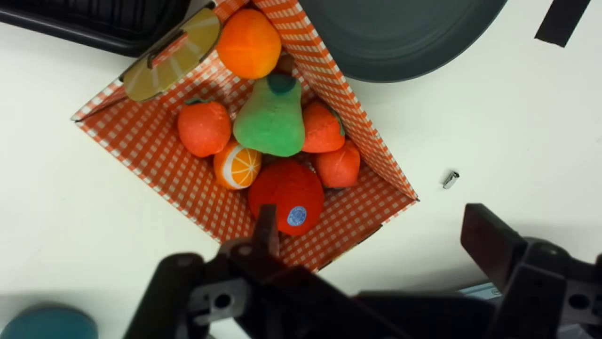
the green toy measured width = 5.6cm.
the green toy depth (from camera) = 30.2cm.
the black tray near <118, 26> camera distance = 30.5cm.
the black tray near <118, 26> ↔ the box near <128, 125> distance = 9.6cm.
the box depth (from camera) = 28.1cm.
true distance the green toy near <268, 128> to the dark plate near <392, 39> = 16.6cm.
